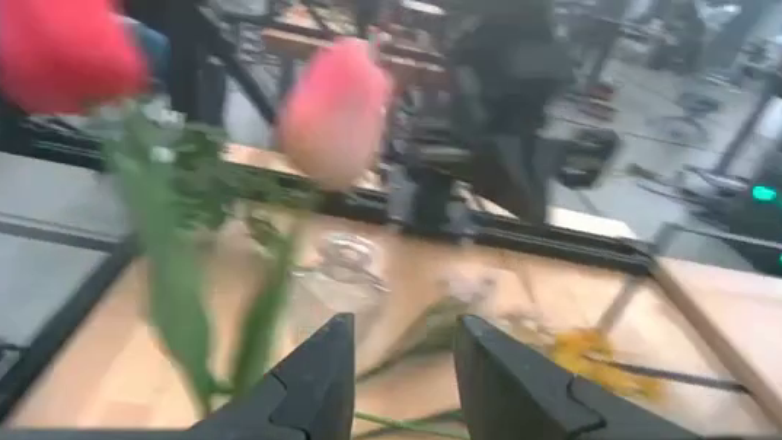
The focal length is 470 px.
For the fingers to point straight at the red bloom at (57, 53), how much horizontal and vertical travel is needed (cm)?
10 centimetres left and 6 centimetres up should do it.
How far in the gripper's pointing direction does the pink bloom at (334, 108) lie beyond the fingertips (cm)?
Approximately 6 centimetres.
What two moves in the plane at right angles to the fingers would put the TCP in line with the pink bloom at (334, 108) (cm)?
Roughly 2 centimetres left and 5 centimetres up.
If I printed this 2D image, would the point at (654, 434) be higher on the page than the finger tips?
No.
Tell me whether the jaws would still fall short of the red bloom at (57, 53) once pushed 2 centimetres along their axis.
yes
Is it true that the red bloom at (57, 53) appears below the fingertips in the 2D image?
No.
